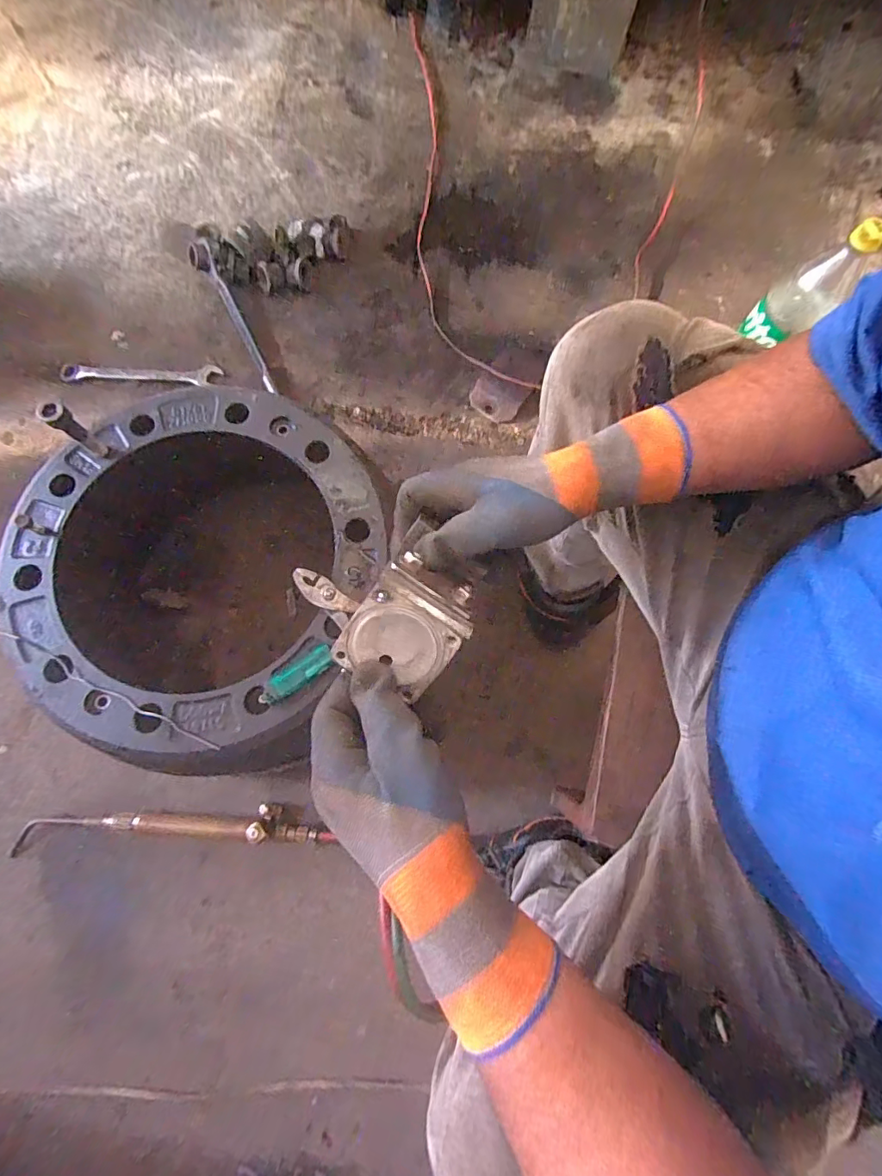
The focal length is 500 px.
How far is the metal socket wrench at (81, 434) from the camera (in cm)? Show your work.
Edges: (39, 405), (116, 454)
Real size across the line of sight: about 9.2 cm
Apparent size = sqrt((116 - 39)^2 + (454 - 405)^2) = 91 px
Distance = focal length * real size / apparent size = 500 * 9.2 / 91 = 50.5 cm
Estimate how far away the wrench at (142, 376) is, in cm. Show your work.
Edges: (59, 375), (225, 375)
Real size across the line of sight: about 27.9 cm
Apparent size = 225 - 59 = 166 px
Distance = focal length * real size / apparent size = 500 * 27.9 / 166 = 84.0 cm
